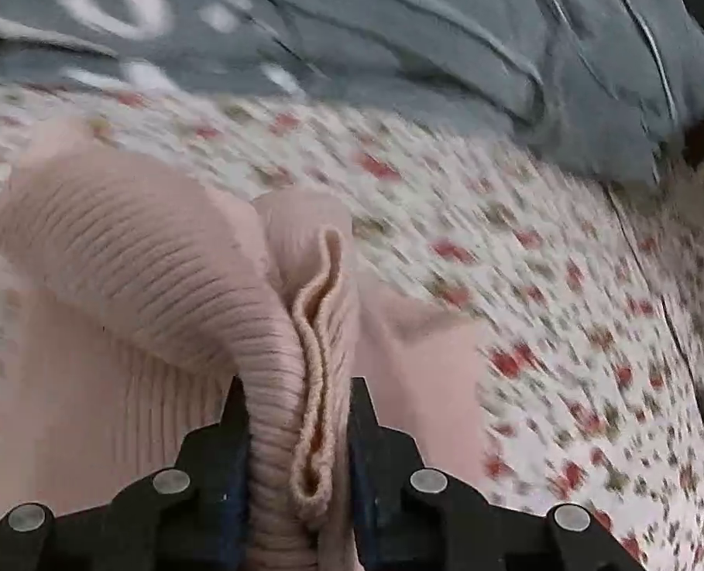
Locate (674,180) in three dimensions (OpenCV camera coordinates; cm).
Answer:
(53.4, -16.2, 63.5)

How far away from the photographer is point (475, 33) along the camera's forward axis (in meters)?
0.411

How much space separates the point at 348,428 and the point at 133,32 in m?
0.375

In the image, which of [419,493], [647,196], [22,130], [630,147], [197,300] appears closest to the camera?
[419,493]

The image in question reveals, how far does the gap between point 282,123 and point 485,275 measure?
0.215m

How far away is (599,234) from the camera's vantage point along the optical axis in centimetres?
48.1

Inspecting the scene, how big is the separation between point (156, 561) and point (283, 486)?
0.109 feet

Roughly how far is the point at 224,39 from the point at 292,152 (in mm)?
119

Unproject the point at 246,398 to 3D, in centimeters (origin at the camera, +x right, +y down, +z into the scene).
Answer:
(-2.2, 2.4, 9.7)

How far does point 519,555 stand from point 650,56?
0.599m

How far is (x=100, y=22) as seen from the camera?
0.306 meters

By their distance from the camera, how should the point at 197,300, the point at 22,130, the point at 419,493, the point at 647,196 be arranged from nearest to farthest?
the point at 419,493, the point at 197,300, the point at 22,130, the point at 647,196

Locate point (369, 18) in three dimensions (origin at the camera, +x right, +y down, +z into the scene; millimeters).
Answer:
(21, -239, 381)

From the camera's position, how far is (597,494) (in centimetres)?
25.9

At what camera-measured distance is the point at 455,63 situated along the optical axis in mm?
433

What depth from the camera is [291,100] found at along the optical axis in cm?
41.5

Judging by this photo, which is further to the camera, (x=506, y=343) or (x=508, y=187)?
(x=508, y=187)

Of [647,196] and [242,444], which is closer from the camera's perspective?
[242,444]

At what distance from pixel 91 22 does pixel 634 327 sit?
546 mm

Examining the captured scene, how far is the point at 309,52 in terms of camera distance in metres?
0.396

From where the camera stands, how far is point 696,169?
2.109 ft

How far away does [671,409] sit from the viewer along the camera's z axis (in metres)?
0.334

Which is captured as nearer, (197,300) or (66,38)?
(197,300)
